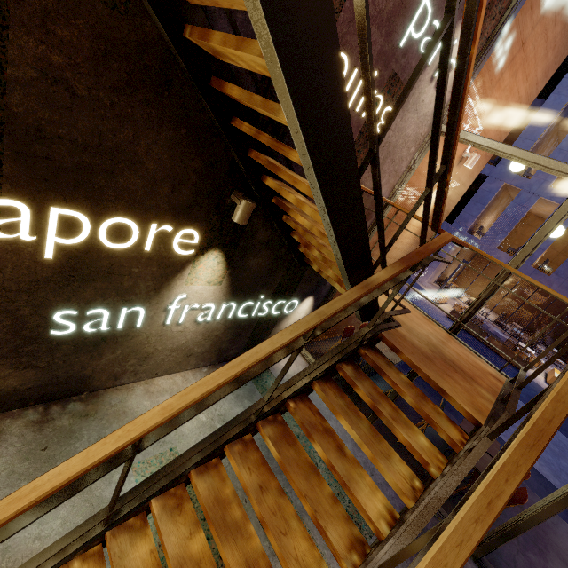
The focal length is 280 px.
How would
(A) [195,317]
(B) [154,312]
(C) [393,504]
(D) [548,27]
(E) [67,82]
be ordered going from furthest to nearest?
1. (D) [548,27]
2. (C) [393,504]
3. (A) [195,317]
4. (B) [154,312]
5. (E) [67,82]

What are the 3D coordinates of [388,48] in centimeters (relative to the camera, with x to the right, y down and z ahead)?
(108, -244, 294)

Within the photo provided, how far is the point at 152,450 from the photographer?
10.4 feet

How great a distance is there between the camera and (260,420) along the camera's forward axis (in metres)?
2.38

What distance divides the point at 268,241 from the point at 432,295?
705 inches

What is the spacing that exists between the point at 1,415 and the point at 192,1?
3910mm

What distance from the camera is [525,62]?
15.3 feet

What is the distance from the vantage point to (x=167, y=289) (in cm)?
314

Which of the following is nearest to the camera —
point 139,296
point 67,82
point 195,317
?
point 67,82

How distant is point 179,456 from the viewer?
79.8 inches

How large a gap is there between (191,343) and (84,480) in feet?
8.29

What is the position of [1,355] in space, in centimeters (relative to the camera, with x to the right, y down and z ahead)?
(-249, 63, 250)

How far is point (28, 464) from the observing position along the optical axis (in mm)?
2621

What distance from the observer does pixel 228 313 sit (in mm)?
4051

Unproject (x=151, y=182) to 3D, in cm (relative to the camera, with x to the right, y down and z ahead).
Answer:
(-110, -84, 236)

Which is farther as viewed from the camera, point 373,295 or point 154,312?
point 154,312

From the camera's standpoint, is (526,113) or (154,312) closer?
(154,312)

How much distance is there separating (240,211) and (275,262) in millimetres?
1298

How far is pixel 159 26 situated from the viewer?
1709mm

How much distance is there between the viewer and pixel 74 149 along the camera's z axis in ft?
6.37

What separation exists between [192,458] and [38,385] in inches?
78.0

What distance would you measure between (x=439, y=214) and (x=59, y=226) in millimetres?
3325
